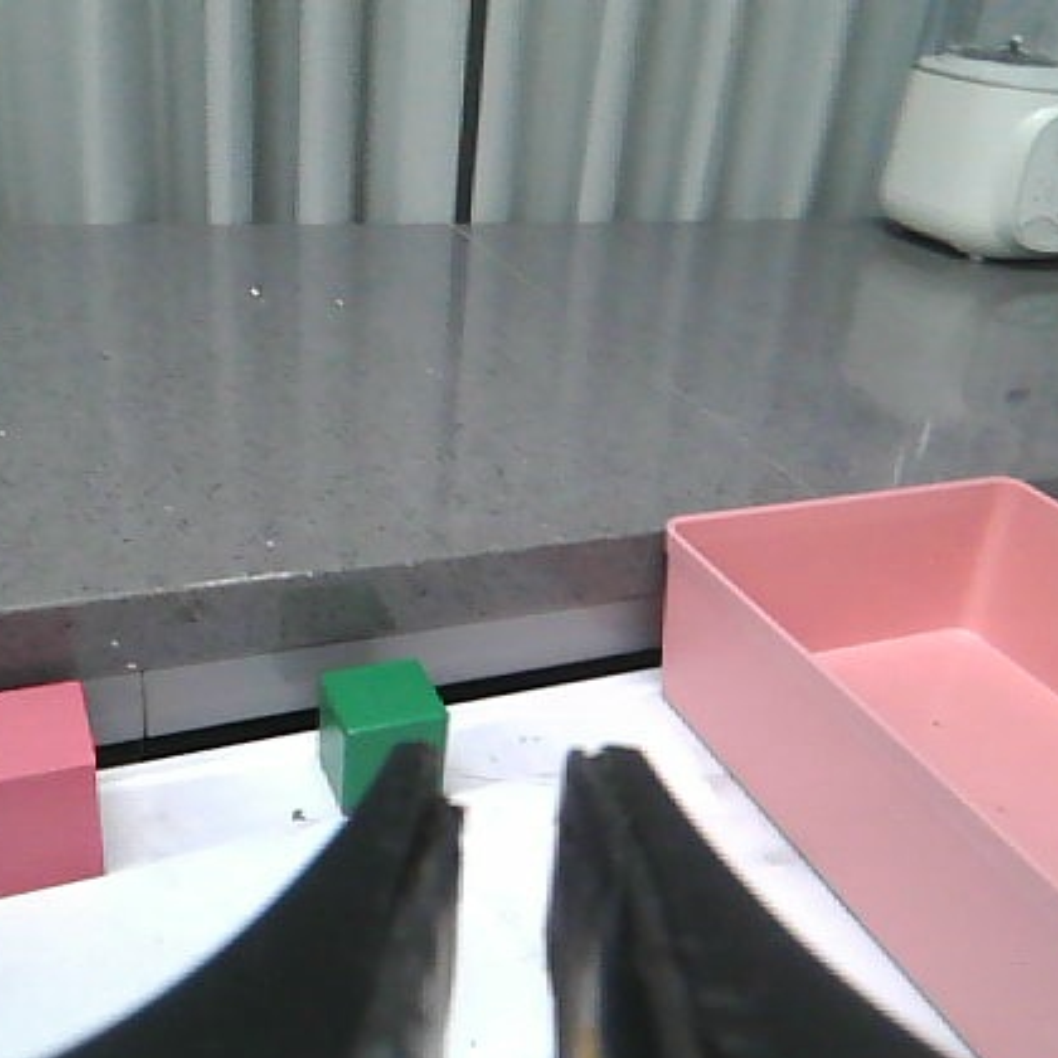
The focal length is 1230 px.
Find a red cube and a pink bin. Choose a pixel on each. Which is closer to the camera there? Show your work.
Red cube: at (8, 754), depth ~ 49.1 cm
Pink bin: at (1049, 762), depth ~ 64.4 cm
Compare the depths: 49.1 < 64.4
Answer: red cube
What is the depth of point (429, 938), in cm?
9.7
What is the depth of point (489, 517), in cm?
63.3
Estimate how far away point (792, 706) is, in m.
0.542
